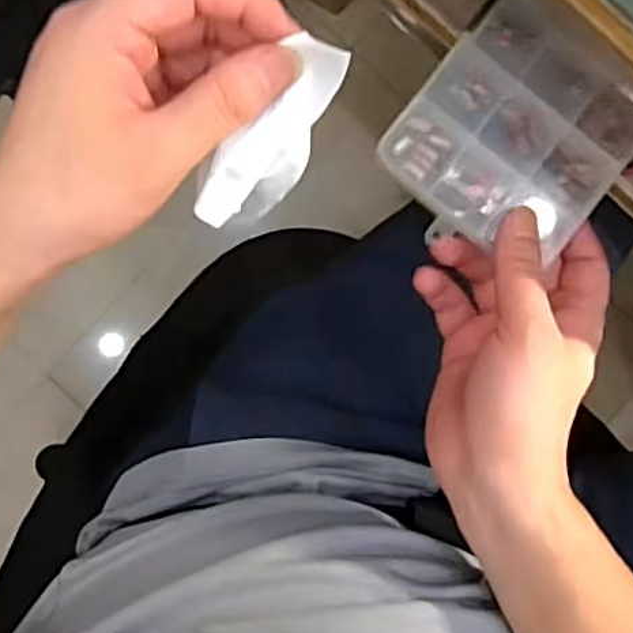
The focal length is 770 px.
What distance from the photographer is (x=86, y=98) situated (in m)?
0.25

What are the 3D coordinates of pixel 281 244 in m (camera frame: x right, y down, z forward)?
(-0.029, -0.059, 0.618)

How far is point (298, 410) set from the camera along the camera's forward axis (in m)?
0.48

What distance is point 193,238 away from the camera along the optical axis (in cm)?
106.6

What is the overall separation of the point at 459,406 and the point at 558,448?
4.5 centimetres

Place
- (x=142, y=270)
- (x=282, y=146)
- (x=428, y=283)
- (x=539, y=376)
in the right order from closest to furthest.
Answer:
(x=282, y=146) < (x=539, y=376) < (x=428, y=283) < (x=142, y=270)

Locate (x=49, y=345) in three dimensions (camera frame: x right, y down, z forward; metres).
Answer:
(-0.367, 0.039, 1.055)

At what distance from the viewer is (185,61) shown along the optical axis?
0.28 m

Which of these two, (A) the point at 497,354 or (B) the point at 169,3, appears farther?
(A) the point at 497,354

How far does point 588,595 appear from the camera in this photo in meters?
0.33

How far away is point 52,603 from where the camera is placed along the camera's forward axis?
398mm

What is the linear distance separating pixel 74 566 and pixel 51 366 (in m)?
0.70

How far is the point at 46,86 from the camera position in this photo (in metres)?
0.25

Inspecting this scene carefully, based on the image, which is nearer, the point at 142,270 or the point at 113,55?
the point at 113,55

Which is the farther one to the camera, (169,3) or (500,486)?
(500,486)

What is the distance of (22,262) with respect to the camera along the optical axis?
0.26 m

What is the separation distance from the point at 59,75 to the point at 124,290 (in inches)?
33.27

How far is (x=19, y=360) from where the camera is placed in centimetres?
104.4

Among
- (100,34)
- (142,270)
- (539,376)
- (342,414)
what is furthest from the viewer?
(142,270)

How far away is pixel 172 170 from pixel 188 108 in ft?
0.07

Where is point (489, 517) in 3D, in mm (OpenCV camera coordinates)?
(75, 87, 332)

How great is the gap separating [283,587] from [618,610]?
0.14 m

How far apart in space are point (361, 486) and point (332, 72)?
256mm
